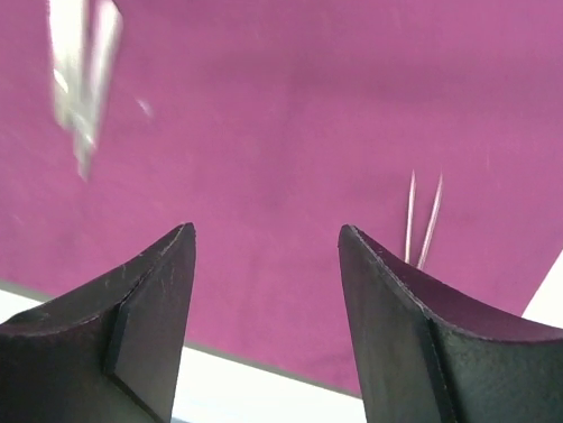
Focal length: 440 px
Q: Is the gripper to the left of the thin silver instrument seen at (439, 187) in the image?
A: Yes
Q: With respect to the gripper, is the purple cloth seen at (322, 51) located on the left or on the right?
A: Right
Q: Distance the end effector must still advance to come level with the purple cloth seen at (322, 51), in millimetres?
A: Approximately 129 mm
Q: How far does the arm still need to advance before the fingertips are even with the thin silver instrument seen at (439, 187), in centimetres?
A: Approximately 8.3 cm
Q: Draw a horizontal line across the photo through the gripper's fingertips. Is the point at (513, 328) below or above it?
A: Below
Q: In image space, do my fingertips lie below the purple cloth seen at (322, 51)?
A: Yes
